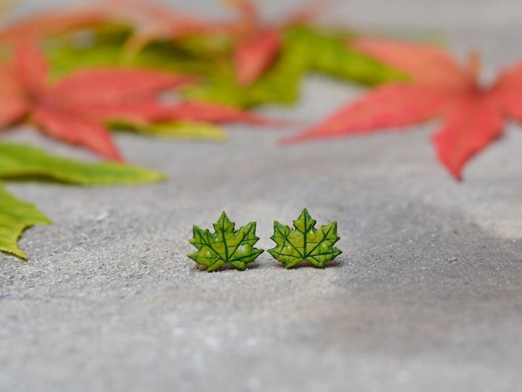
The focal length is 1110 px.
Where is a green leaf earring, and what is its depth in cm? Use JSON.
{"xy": [225, 245], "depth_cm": 17.5}
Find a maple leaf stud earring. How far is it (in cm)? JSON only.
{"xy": [304, 242], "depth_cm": 17.5}
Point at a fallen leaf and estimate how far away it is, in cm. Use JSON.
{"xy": [430, 102], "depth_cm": 24.1}
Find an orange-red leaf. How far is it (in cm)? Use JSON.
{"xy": [379, 112], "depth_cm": 23.9}
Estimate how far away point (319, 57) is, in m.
0.279
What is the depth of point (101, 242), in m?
0.192
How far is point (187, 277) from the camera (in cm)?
17.6
